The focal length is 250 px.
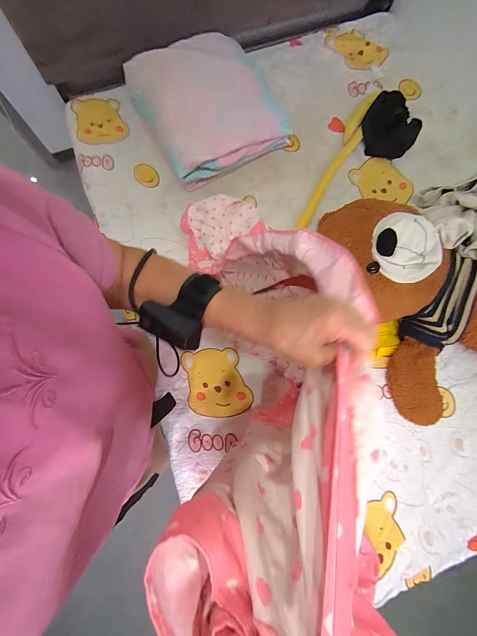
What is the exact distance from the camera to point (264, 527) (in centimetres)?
19.5

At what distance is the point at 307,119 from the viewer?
1.106 metres

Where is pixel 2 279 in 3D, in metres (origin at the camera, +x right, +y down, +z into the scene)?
(-0.151, -0.024, 0.158)

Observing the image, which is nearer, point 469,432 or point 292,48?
point 469,432

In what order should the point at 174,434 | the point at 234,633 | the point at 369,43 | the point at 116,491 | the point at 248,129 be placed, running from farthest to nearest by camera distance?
the point at 369,43
the point at 248,129
the point at 174,434
the point at 116,491
the point at 234,633

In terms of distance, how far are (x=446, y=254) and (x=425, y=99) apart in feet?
2.634

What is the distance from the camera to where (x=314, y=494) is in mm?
188

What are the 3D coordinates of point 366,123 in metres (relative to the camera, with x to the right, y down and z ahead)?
(0.509, -0.772, 1.054)

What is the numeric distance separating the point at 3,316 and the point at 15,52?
1332mm

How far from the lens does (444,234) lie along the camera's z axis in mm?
757

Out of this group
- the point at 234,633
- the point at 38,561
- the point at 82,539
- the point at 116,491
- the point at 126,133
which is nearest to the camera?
the point at 234,633

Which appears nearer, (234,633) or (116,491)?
(234,633)

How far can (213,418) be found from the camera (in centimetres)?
81.0

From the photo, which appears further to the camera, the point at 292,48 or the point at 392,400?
the point at 292,48

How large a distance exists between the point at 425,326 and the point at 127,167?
46.82 inches

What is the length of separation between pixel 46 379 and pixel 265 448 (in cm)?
22.1

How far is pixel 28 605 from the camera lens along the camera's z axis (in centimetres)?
15.2

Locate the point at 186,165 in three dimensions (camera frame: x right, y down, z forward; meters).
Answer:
(-0.184, -0.530, 0.899)

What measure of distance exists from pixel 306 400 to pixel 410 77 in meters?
1.471

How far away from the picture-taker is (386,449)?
0.811m

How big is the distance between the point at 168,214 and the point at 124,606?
1037 mm

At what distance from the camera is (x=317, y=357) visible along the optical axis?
0.240m

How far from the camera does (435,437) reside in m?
0.821
